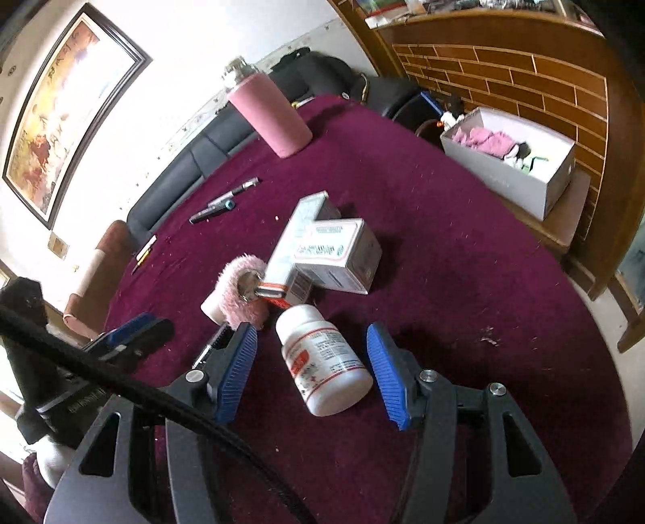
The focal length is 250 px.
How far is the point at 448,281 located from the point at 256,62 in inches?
65.54

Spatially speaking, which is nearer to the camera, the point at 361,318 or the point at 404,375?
the point at 404,375

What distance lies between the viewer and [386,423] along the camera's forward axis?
0.334ft

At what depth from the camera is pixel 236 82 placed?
0.264 metres

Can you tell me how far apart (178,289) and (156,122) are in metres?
1.584

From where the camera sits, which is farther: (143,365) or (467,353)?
(143,365)

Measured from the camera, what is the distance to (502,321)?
93 mm

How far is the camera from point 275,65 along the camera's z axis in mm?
1130

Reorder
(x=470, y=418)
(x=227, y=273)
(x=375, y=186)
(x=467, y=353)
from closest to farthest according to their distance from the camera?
(x=470, y=418), (x=467, y=353), (x=227, y=273), (x=375, y=186)

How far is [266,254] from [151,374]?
226mm

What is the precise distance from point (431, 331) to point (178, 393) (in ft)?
0.386

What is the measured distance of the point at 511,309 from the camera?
93 mm

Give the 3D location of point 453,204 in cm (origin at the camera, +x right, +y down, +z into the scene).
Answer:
(9.8, -4.1, 14.6)

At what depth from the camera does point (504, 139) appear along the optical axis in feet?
1.261

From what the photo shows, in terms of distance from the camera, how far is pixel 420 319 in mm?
123

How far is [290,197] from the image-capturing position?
0.282 metres

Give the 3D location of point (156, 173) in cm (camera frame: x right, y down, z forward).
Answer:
(-111.8, -67.2, 147.6)
